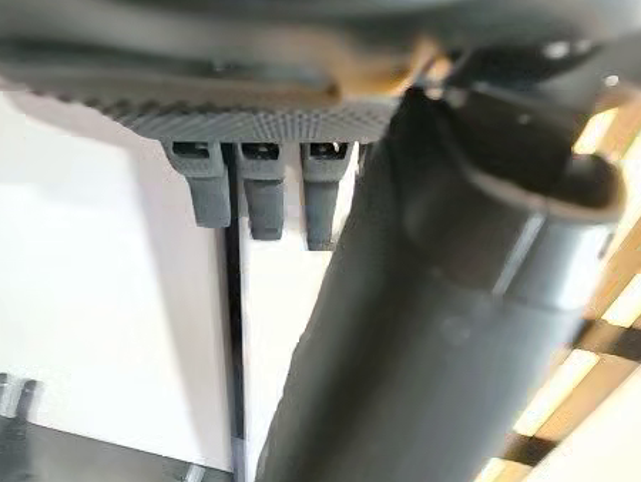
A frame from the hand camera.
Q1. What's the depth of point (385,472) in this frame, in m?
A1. 0.068 m

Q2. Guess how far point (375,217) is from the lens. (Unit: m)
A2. 0.065 m

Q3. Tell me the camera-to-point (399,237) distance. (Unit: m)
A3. 0.061 m

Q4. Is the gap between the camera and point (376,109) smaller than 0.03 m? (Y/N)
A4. N

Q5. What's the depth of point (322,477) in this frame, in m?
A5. 0.073 m

